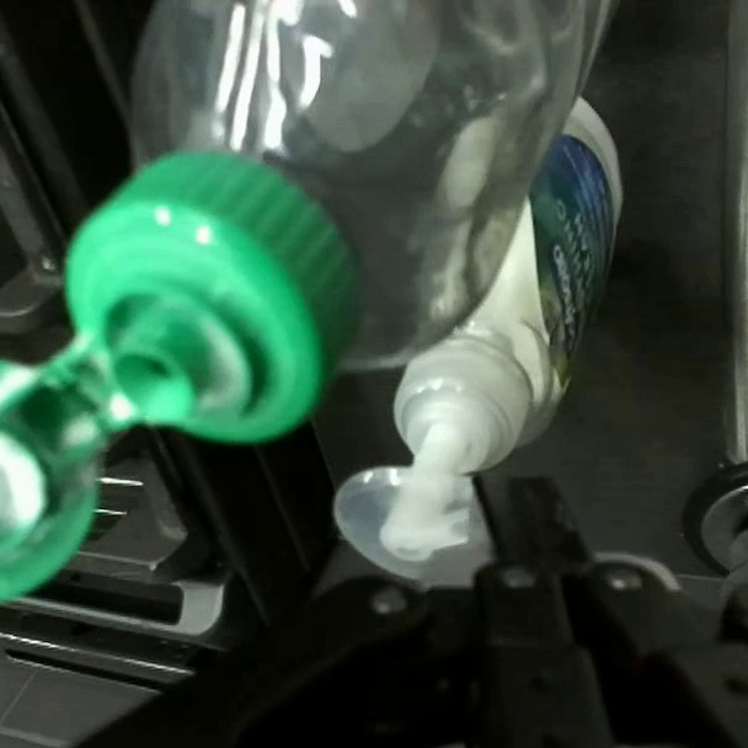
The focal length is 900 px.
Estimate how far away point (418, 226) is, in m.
0.106
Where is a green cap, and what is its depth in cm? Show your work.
Pixel: (210, 265)
Edge pixels: (113, 196), (317, 400)
Size in pixels = √((317 - 113)² + (400 - 196)²) = 288 px
Physical size ≈ 2.8 cm
Distance from the camera = focal length × physical size / size in pixels = 900 × 2.8 / 288 = 8.8 cm
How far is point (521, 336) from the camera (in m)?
0.225
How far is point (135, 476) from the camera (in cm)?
35.9
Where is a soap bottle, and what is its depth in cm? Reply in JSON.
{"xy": [479, 396], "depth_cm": 20.8}
